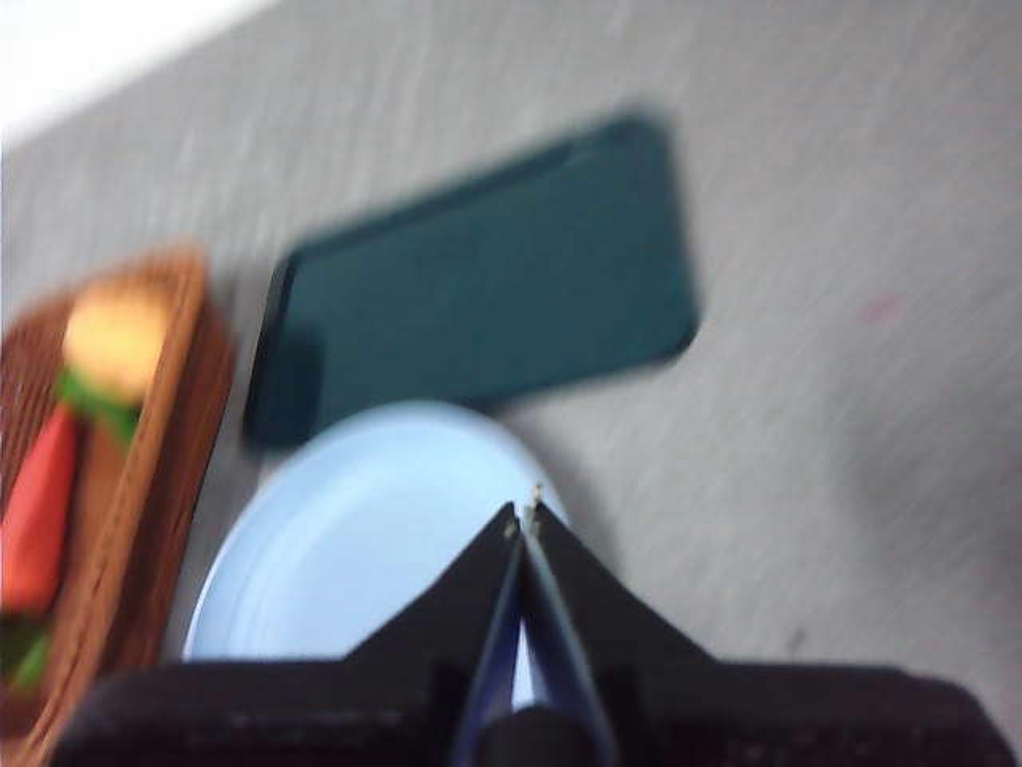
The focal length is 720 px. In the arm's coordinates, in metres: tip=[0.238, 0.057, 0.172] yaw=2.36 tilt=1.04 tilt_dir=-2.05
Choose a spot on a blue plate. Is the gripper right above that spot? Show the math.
Blue plate: pixel (353, 545)
Spot straight below the gripper: (735, 715)
Offset right in the picture ≈ -0.172 m
Offset up in the picture ≈ 0.086 m
Picture right, in the arm's axes = (cos(yaw), sin(yaw)) = (cos(2.36), sin(2.36)) = (-0.710, 0.704)
Picture up, in the arm's axes = (-sin(yaw), cos(yaw)) = (-0.704, -0.710)
Move = offset right × picture right + offset up × picture up = -0.172 × (-0.710, 0.704) + 0.086 × (-0.704, -0.710) = (0.062, -0.182) m
Target = tip + move = (0.238, 0.057) + (0.062, -0.182) = (0.300, -0.125) m
Distance to move = √(0.062² + (-0.182)²) = 0.192 m
Lined up (within 0.02 m)? 0.192 ≥ 0.02, so no
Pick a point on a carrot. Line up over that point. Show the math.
Carrot: pixel (35, 504)
Spot straight below the gripper: (735, 715)
Offset right in the picture ≈ -0.397 m
Offset up in the picture ≈ 0.139 m
Picture right, in the arm's axes = (cos(yaw), sin(yaw)) = (cos(2.36), sin(2.36)) = (-0.710, 0.704)
Picture up, in the arm's axes = (-sin(yaw), cos(yaw)) = (-0.704, -0.710)
Move = offset right × picture right + offset up × picture up = -0.397 × (-0.710, 0.704) + 0.139 × (-0.704, -0.710) = (0.184, -0.378) m
Target = tip + move = (0.238, 0.057) + (0.184, -0.378) = (0.422, -0.321) m
Distance to move = √(0.184² + (-0.378)²) = 0.420 m
Already lined up (within 0.02 m)? 0.420 ≥ 0.02, so no
